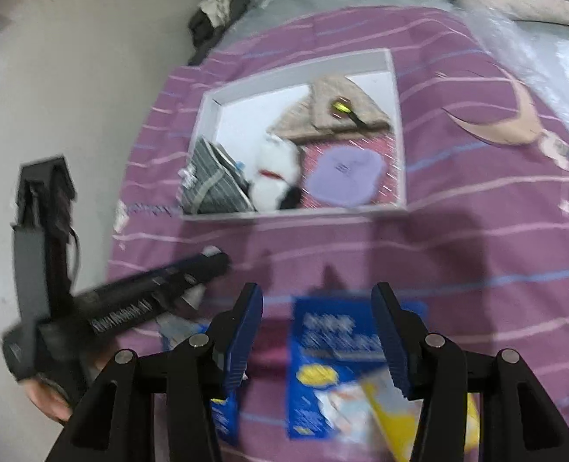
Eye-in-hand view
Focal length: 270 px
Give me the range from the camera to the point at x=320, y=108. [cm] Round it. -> Its depth is about 25cm.
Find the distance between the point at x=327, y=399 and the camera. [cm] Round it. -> Roughly 17cm from the viewpoint.
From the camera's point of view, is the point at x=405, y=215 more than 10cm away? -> yep
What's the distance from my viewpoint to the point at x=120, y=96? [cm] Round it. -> 51cm.
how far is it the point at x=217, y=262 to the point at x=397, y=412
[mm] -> I'd say 167mm.
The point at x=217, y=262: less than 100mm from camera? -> nope
